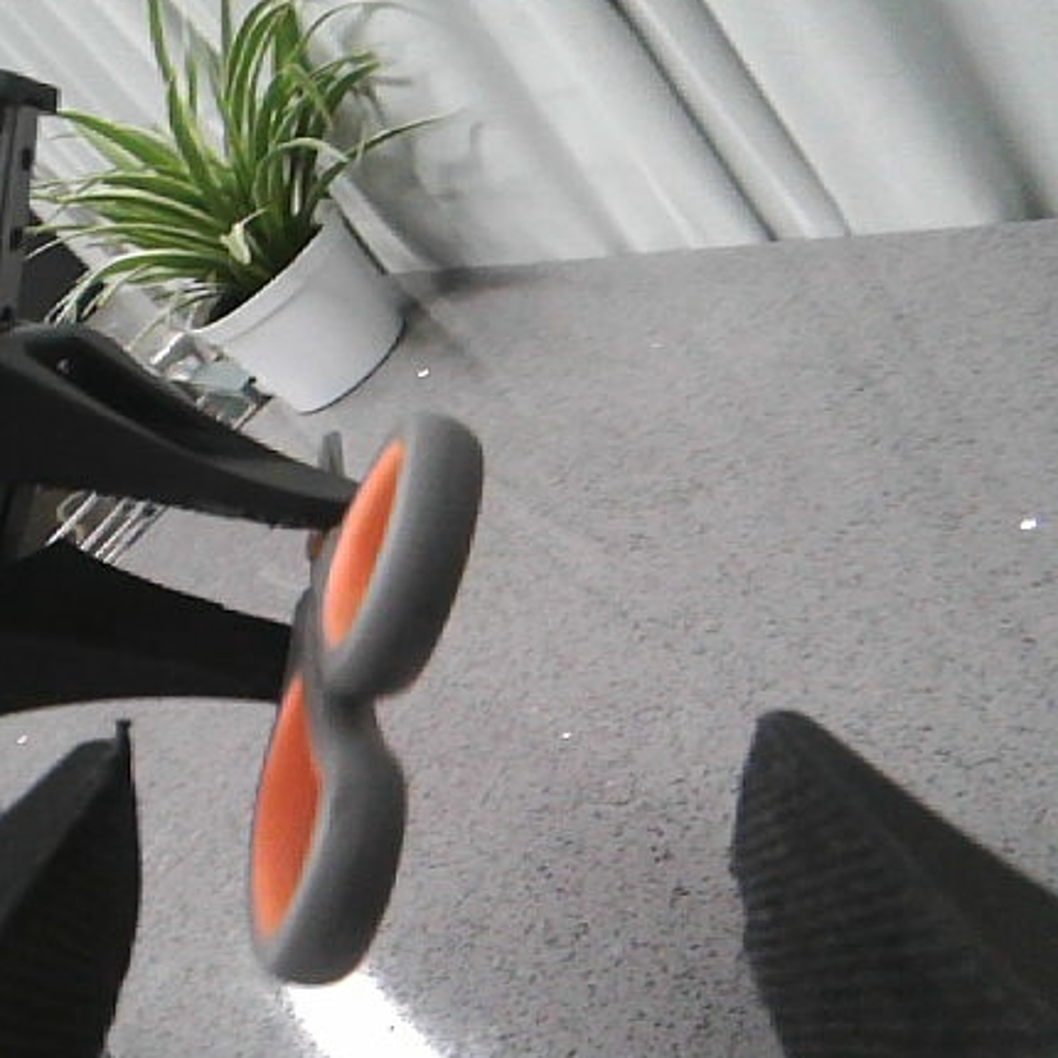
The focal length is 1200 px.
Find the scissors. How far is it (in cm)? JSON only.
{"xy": [372, 611], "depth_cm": 15.3}
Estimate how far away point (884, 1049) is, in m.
0.084
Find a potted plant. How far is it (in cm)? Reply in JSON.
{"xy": [210, 212], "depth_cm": 101.8}
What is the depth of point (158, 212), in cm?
101.6
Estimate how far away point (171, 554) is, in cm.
109.9
